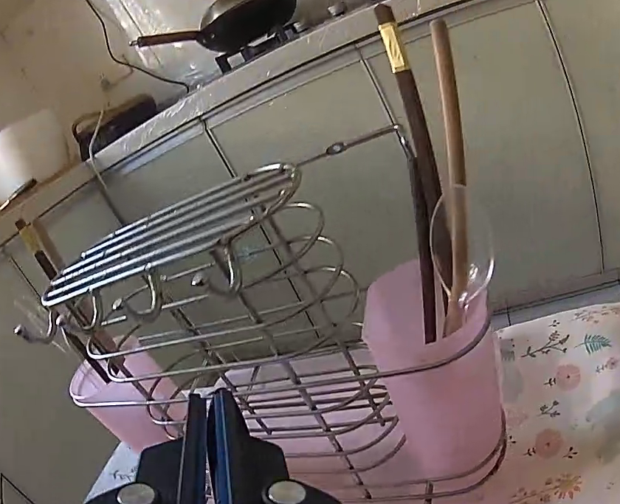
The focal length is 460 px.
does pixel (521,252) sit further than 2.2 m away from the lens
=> no
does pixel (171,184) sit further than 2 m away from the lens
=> no
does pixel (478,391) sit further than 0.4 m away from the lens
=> no
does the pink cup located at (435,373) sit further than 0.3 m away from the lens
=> no
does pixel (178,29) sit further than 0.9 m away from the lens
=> yes
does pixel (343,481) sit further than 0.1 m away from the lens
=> yes
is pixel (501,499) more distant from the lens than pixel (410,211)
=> no
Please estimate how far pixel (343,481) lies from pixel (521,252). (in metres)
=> That's roughly 0.870 m.
